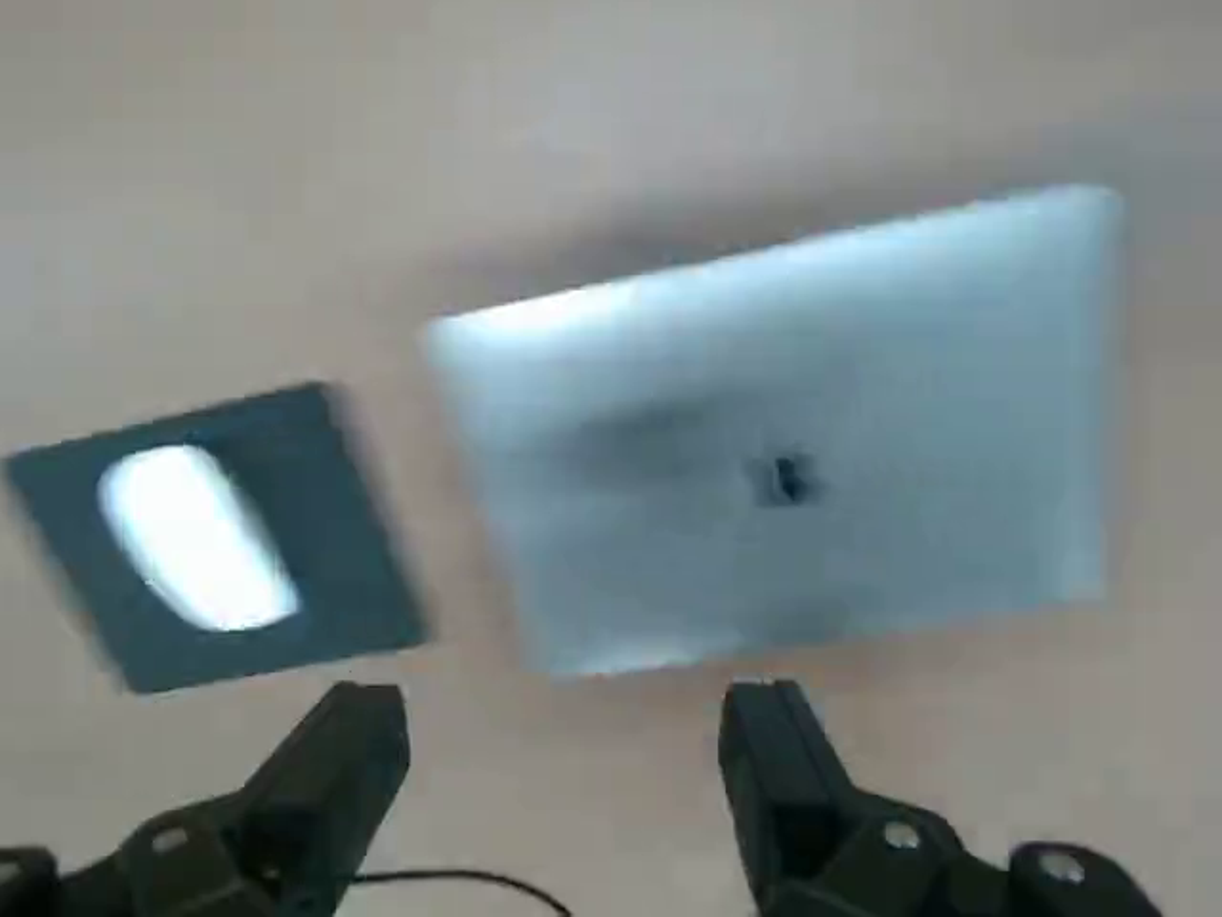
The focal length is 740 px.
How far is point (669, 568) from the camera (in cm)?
39.2
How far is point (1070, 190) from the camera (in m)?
0.321
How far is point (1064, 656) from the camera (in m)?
0.411
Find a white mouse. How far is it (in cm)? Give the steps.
Position in the image: (180, 520)
Endpoints: (137, 453), (253, 628)
Size in the image = √((253 − 137)² + (628 − 453)²) = 210 px
Real size ≈ 11.6 cm
Depth = focal length × real size ÷ size in the image = 740 × 11.6 ÷ 210 = 40.9 cm
